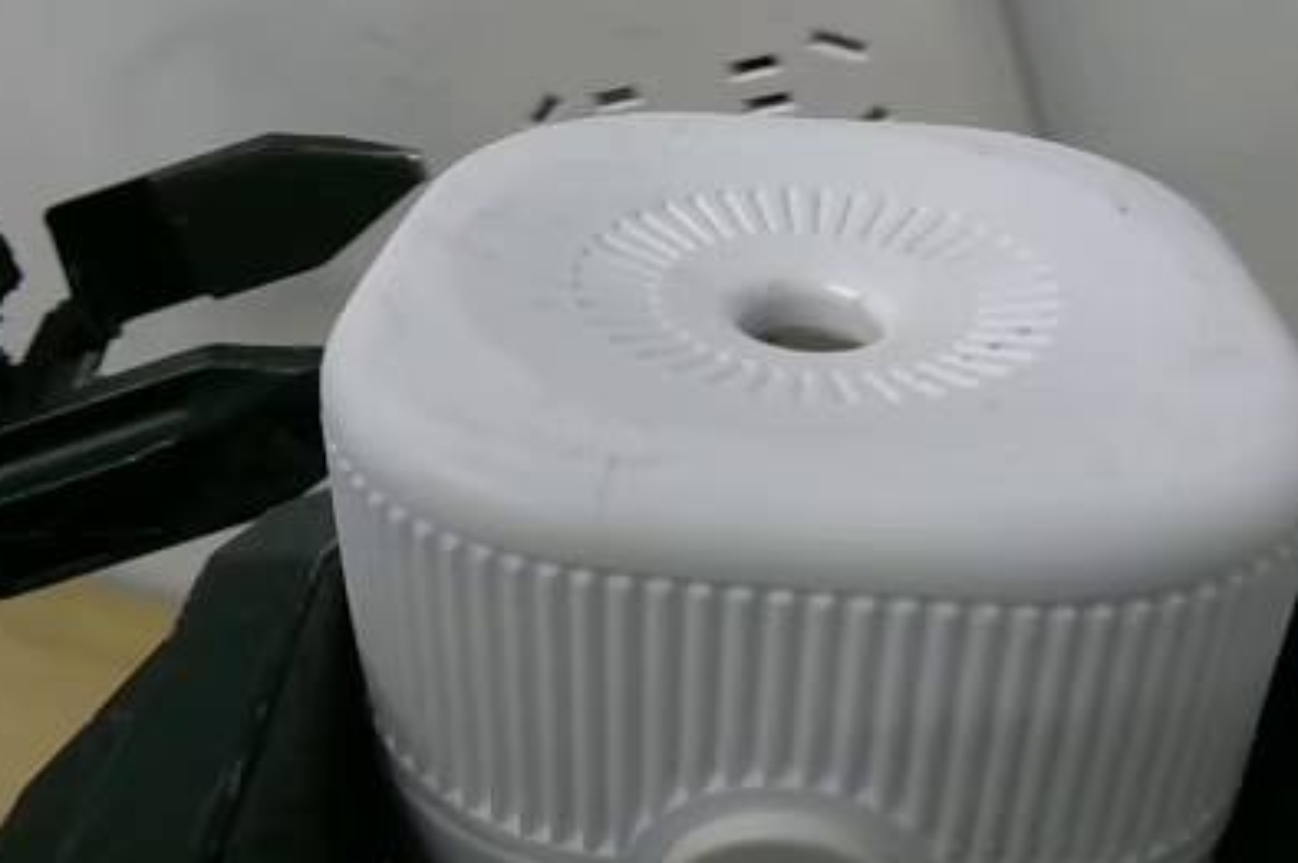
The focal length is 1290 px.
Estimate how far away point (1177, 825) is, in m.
0.069
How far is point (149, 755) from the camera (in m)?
0.063
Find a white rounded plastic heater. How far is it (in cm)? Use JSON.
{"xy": [828, 495], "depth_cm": 6.0}
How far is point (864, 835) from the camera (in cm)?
6.4
